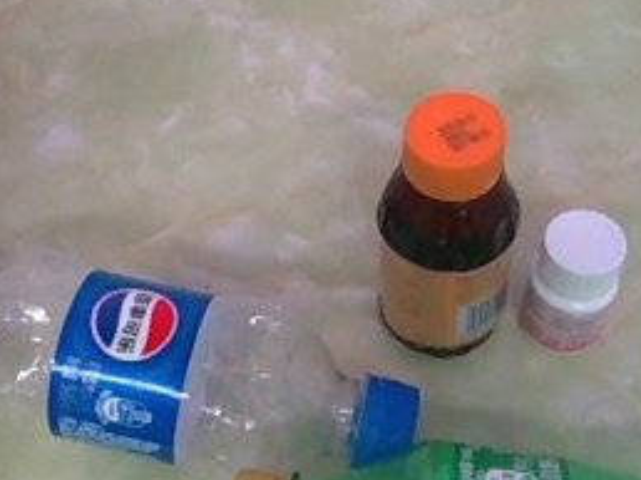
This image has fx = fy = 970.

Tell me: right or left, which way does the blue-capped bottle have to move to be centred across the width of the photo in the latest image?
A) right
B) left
A
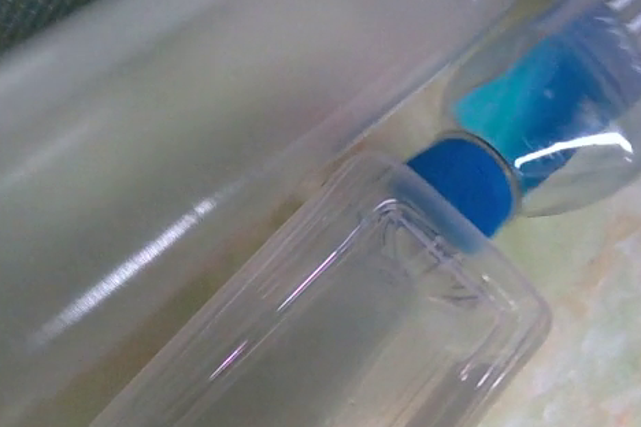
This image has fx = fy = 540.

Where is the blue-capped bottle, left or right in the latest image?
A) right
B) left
A
